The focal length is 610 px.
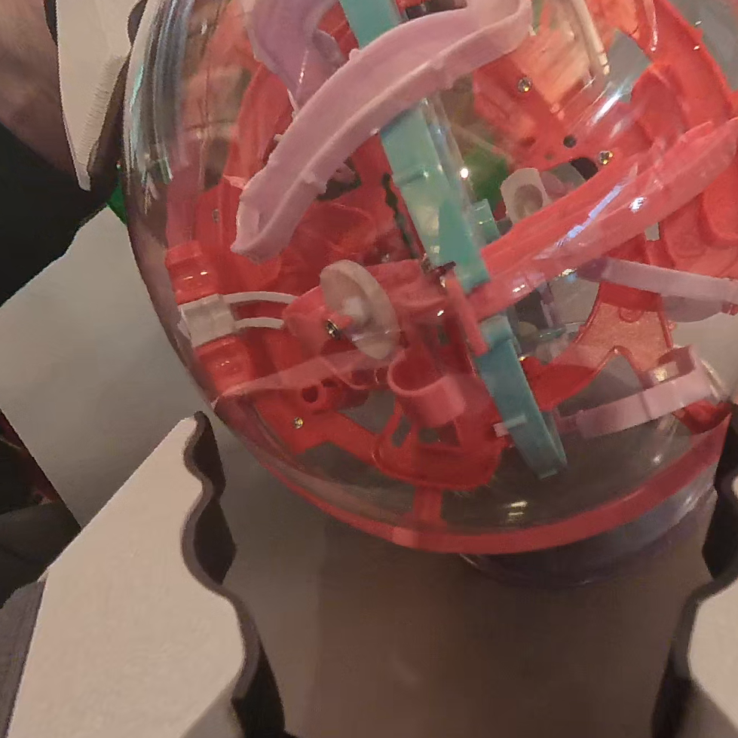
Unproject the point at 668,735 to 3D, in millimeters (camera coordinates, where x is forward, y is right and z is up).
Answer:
(66, 38, -47)

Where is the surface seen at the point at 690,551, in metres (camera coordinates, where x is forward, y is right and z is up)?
(0.157, 0.094, -0.053)

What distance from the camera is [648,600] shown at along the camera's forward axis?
15.5cm

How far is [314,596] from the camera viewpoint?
0.225 meters

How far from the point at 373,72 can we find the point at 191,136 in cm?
4.2

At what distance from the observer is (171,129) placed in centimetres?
13.0

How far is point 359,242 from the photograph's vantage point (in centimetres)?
11.2

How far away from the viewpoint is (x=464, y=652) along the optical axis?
6.87 inches

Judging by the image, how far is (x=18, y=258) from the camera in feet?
1.080

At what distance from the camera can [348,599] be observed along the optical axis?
21.5 cm

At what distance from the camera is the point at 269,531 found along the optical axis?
0.266 metres

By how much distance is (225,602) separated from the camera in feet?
0.262

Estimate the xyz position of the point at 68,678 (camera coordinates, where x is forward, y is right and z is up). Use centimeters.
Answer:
(7.1, -3.4, -3.6)
